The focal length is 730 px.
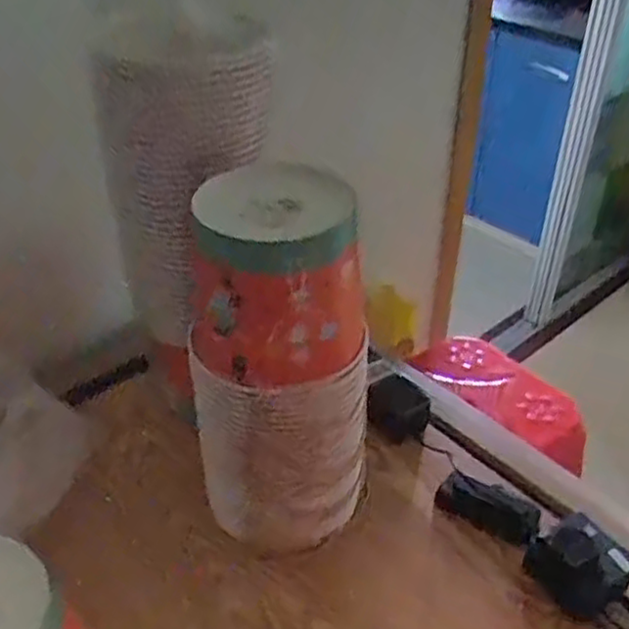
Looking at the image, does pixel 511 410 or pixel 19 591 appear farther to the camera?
pixel 511 410

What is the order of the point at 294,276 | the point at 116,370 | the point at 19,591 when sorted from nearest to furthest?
the point at 19,591 < the point at 294,276 < the point at 116,370

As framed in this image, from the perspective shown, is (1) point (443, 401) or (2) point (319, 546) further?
(1) point (443, 401)

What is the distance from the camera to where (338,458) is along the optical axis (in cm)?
70.1

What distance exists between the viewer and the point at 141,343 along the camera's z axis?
839 millimetres

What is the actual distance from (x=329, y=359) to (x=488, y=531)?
0.282 meters

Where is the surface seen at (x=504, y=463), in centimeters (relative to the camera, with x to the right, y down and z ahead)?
(22.1, 17.3, 83.1)

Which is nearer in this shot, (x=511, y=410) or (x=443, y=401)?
(x=443, y=401)

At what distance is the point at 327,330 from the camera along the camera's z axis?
0.605m

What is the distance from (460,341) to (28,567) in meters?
0.905

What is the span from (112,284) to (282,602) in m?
0.387

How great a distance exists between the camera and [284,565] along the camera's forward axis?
724 millimetres

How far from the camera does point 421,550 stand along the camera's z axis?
29.22 inches

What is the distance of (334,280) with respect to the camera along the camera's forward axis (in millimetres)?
588

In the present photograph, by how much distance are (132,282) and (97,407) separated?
160 mm

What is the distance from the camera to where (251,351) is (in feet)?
2.004

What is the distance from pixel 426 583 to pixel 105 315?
1.503 ft

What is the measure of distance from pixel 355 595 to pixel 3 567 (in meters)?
0.347

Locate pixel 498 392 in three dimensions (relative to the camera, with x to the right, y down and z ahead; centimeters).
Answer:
(30.1, 12.8, 117.4)

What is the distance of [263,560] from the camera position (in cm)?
72.7

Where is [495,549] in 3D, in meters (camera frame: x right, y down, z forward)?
(0.188, 0.244, 0.738)

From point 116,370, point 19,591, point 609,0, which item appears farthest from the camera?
point 609,0

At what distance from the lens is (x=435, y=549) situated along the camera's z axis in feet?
2.442
